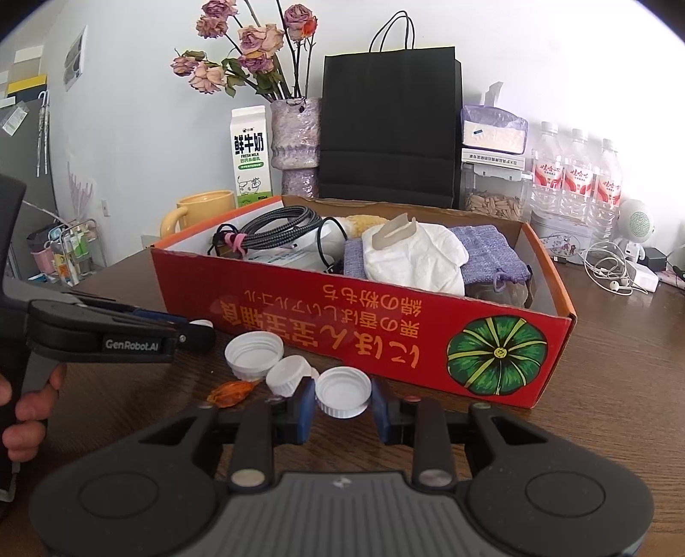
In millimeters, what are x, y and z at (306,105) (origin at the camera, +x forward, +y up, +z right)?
(516, 389, -71)

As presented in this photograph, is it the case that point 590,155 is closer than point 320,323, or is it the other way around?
point 320,323

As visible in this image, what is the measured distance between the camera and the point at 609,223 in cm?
41.7

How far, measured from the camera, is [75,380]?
0.639 ft

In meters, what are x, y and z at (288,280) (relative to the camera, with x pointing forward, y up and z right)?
(0.198, 0.018, -0.035)

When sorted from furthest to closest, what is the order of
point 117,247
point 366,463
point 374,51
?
point 117,247, point 374,51, point 366,463

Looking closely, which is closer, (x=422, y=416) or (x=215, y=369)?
(x=422, y=416)

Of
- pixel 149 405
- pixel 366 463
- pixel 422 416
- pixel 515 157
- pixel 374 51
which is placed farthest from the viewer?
pixel 374 51

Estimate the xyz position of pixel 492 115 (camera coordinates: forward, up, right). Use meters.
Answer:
(0.375, 0.290, 0.224)

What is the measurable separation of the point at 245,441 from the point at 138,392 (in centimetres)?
17.7

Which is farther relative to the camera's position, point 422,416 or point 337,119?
point 337,119

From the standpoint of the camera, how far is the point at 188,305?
0.261 meters

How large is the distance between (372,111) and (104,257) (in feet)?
5.601

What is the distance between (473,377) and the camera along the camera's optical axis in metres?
0.181

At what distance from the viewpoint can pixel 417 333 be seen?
18.0 cm

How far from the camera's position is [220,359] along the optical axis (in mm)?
226

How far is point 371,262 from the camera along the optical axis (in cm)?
23.7

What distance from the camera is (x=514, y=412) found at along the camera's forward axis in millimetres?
176

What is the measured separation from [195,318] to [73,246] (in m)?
1.569

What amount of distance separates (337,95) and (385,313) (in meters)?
0.502

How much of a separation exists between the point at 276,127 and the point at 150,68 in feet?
2.631

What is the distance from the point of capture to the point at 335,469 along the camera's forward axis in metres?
0.150

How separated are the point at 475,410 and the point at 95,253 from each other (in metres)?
2.060
